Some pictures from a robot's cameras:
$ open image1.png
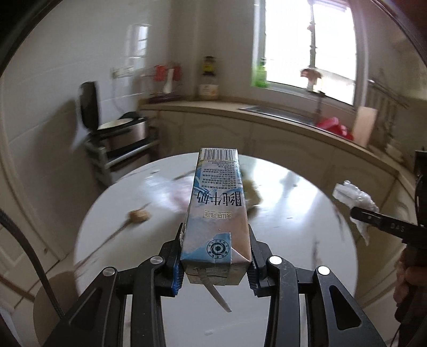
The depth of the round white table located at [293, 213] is 36.4 centimeters.
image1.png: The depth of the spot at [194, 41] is 101.9 centimeters.
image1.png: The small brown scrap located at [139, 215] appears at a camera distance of 32.2 centimeters.
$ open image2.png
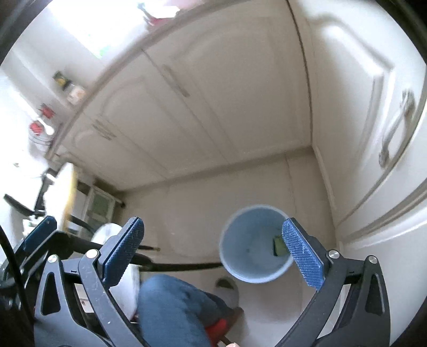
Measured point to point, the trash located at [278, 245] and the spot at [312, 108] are 52.1 centimeters apart.
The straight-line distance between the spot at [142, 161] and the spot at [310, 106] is 82.1 centimeters.
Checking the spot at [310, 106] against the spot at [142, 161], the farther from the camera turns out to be the spot at [142, 161].
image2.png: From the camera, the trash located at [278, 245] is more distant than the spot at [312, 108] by 7.6 centimeters.
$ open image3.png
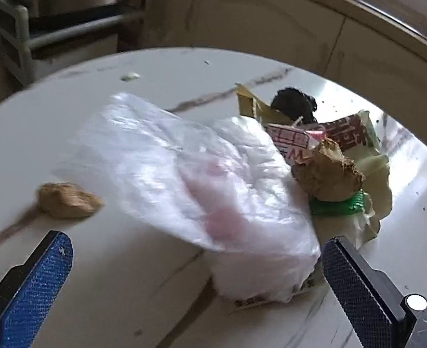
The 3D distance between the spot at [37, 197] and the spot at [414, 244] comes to 34.1 centimeters.
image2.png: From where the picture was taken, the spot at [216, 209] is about 83.5 centimeters away.
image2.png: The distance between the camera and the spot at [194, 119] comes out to 57.8 centimeters.
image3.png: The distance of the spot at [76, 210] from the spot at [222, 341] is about 13.4 centimeters.
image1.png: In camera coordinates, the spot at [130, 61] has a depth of 87.4 centimeters.
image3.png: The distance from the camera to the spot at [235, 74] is 41.2 centimeters.
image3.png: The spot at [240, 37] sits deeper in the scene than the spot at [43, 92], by 51.9 centimeters.
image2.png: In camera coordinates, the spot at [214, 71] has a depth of 41.1 centimeters.
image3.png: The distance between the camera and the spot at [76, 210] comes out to 20.7 centimeters.
